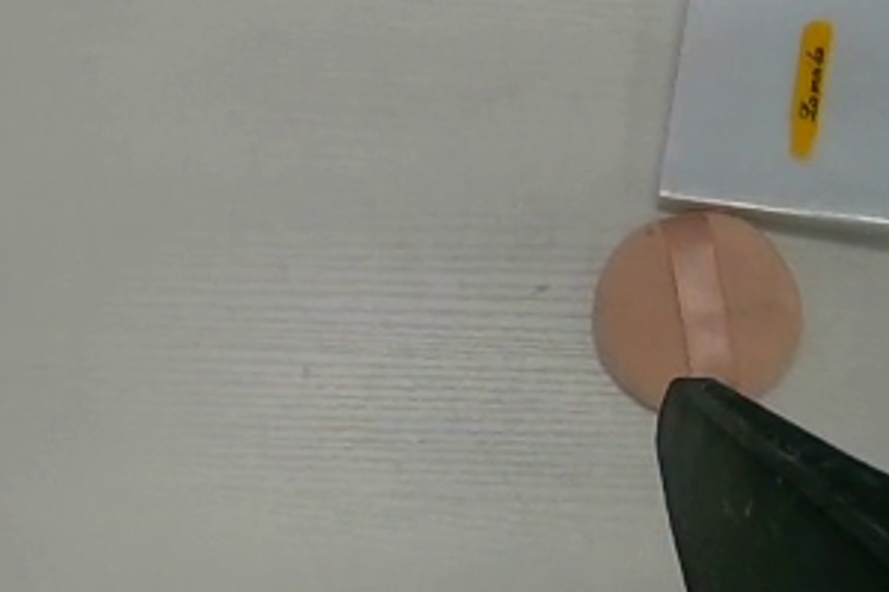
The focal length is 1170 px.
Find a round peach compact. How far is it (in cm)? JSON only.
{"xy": [700, 298], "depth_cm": 32.8}
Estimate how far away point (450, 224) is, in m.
0.354
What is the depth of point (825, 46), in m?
0.333
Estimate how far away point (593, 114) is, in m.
0.356
